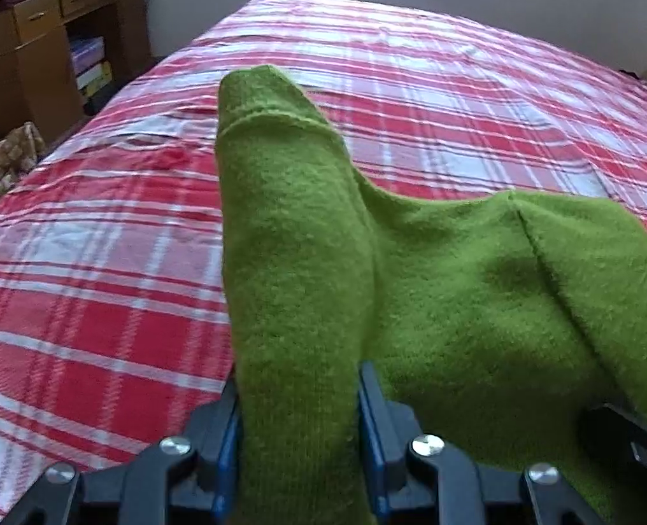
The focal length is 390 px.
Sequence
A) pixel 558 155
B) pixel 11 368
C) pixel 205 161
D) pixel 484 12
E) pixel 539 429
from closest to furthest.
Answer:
pixel 539 429 → pixel 11 368 → pixel 205 161 → pixel 558 155 → pixel 484 12

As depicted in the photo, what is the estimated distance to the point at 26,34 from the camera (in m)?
0.930

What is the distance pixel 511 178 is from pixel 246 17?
0.782 meters

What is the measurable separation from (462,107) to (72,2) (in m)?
1.671

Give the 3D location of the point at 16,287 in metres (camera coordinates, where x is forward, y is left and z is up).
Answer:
(0.205, 0.208, -0.015)

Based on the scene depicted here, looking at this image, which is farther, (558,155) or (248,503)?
(558,155)

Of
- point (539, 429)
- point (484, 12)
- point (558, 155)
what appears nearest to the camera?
point (539, 429)

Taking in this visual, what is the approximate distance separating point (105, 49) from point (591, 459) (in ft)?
7.544

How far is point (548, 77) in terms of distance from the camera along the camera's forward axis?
694 millimetres

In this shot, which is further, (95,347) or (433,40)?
(433,40)

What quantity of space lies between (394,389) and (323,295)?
0.173 ft

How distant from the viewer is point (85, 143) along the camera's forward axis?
351 millimetres

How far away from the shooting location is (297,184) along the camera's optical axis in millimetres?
150

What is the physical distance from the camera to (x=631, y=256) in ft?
0.428

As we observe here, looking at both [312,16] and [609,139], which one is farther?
[312,16]

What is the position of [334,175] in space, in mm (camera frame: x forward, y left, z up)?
(162, -5, 37)

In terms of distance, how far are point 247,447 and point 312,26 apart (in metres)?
0.851

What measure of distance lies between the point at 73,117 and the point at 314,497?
182.8 centimetres

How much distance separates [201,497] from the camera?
0.068 meters

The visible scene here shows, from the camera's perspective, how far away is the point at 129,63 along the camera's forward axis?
5.708 ft

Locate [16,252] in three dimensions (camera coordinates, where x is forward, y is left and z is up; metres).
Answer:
(0.228, 0.230, 0.009)

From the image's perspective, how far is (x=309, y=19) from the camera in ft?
2.622

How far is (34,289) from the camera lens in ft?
0.675
